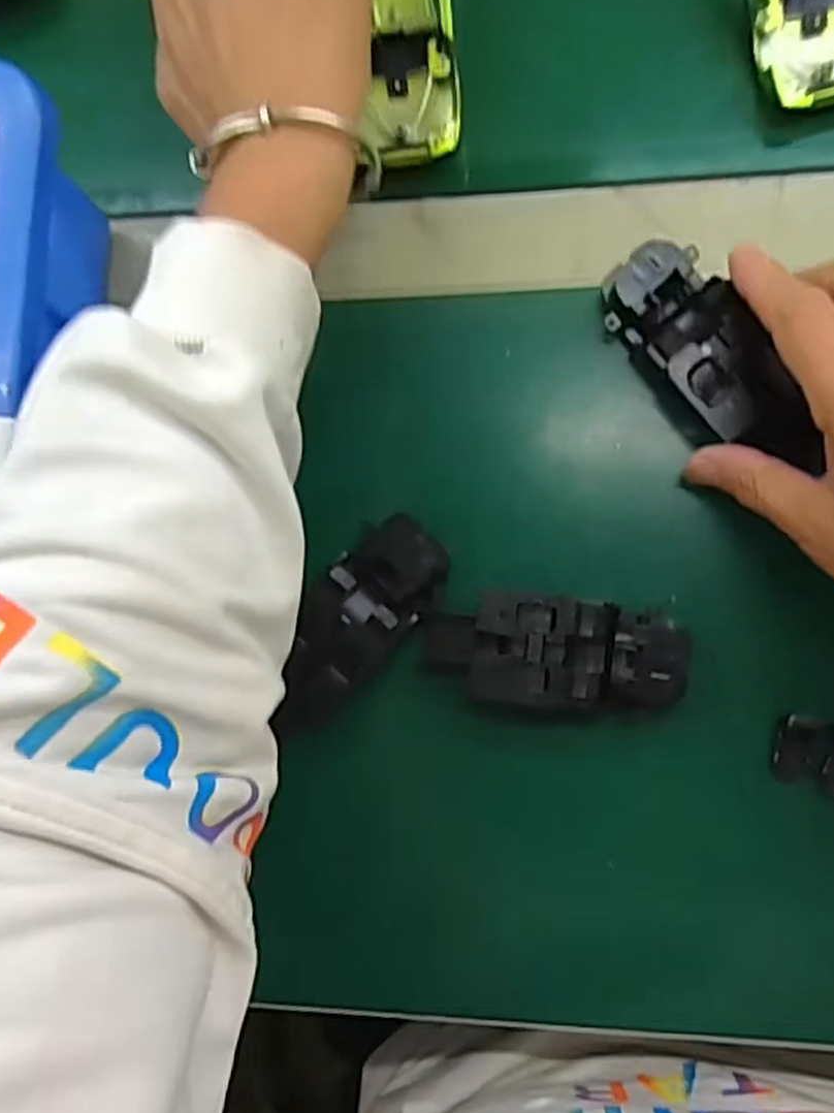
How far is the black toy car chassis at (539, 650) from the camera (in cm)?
30.8
